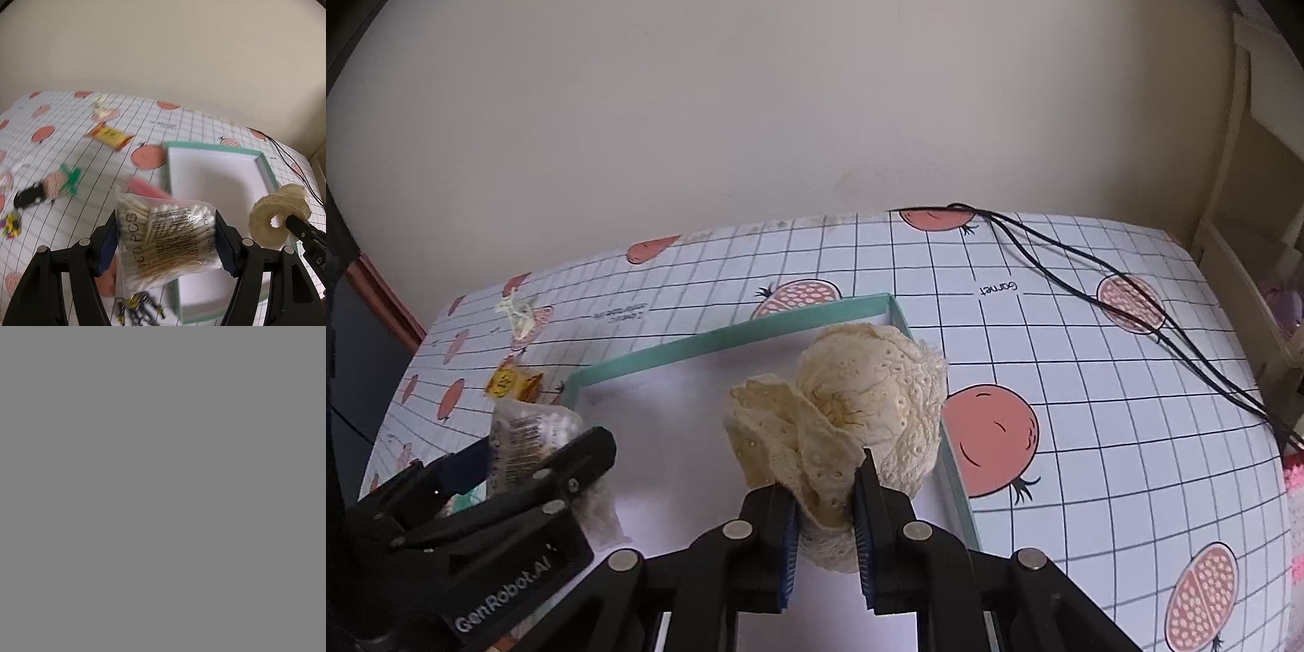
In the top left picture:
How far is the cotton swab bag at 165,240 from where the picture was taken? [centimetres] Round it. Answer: 9 centimetres
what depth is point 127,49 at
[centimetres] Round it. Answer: 38 centimetres
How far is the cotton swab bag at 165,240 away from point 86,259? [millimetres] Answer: 50 millimetres
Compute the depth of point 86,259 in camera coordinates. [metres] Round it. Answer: 0.06 metres
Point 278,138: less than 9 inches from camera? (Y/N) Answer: N
